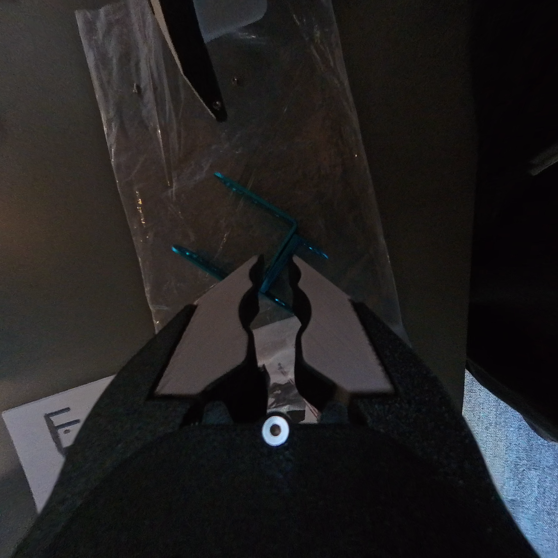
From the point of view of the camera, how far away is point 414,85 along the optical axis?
0.154 m

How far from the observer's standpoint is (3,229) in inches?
7.12

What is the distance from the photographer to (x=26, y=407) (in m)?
0.187

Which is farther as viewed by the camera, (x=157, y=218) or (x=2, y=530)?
(x=2, y=530)

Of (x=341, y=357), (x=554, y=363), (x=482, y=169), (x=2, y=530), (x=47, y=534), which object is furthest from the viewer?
(x=2, y=530)

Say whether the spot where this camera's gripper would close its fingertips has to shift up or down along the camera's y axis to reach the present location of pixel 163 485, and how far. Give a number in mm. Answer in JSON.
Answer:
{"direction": "down", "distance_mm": 53}

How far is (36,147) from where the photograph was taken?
0.575 ft

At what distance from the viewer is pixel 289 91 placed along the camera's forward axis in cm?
16.0

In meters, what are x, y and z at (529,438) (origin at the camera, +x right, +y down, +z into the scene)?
(0.969, 0.619, 0.905)

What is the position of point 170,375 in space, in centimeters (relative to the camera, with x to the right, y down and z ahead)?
(-3.1, 2.8, 6.7)

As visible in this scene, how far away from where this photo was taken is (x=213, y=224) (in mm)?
169

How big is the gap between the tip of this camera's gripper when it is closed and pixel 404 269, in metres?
0.088

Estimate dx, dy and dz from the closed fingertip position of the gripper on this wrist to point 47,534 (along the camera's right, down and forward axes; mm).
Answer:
(-40, 59, -112)

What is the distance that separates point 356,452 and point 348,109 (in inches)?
7.43

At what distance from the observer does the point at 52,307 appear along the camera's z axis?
182 mm

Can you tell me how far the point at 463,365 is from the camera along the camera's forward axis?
0.162m

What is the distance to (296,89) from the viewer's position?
16.0 cm

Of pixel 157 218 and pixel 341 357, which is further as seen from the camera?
pixel 157 218

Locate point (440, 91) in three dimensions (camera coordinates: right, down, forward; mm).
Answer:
(106, -122, 153)

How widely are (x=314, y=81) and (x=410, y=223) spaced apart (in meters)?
0.116

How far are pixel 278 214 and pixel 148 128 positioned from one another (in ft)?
0.377

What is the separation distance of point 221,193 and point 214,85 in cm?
6.2

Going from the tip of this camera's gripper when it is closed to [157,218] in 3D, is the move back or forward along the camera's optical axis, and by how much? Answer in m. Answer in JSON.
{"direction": "forward", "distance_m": 0.019}

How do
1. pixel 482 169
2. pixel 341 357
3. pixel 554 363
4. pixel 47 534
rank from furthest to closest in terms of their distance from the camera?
pixel 482 169, pixel 554 363, pixel 341 357, pixel 47 534

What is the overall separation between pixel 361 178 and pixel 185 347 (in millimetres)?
151

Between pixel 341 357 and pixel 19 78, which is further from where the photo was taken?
pixel 19 78

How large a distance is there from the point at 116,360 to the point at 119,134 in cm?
16.8
